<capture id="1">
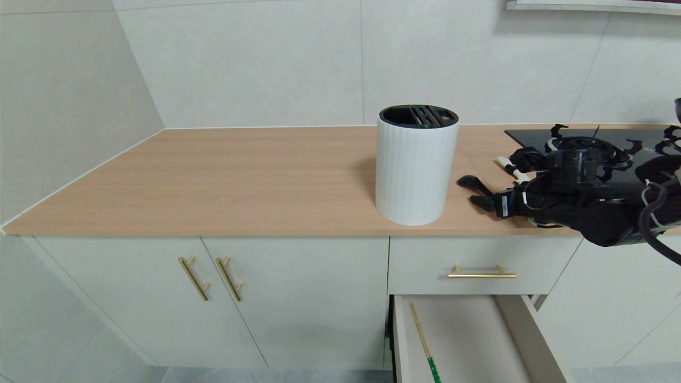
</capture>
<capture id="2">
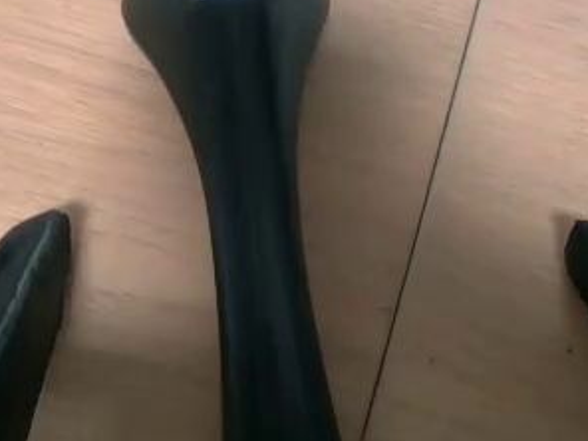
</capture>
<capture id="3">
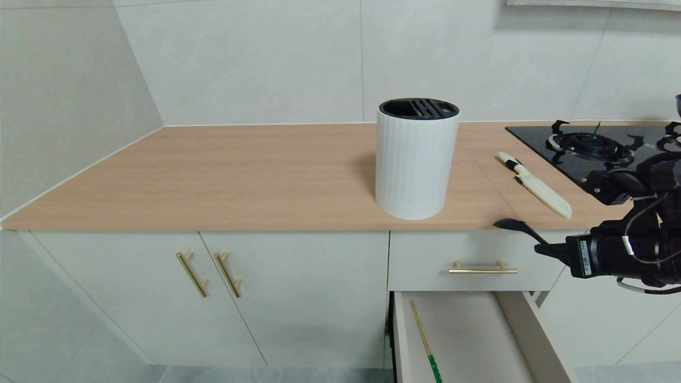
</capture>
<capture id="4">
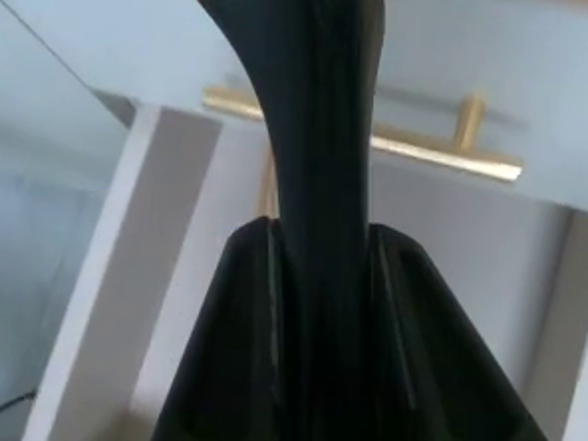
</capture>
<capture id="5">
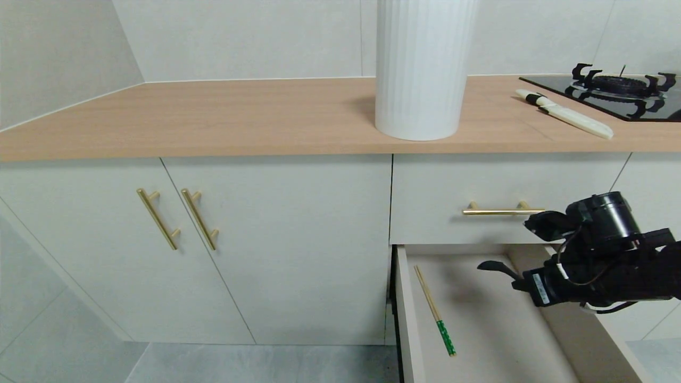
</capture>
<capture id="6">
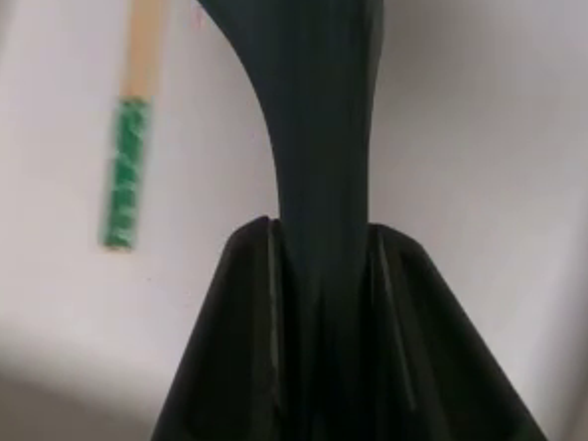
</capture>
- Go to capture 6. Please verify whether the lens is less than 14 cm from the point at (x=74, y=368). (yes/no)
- no
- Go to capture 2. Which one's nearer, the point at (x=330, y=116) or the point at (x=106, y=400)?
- The point at (x=106, y=400) is the nearer one.
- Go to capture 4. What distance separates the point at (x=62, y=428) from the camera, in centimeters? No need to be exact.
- Looks like 43 cm.
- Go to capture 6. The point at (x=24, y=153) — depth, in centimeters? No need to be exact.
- About 31 cm from the camera.
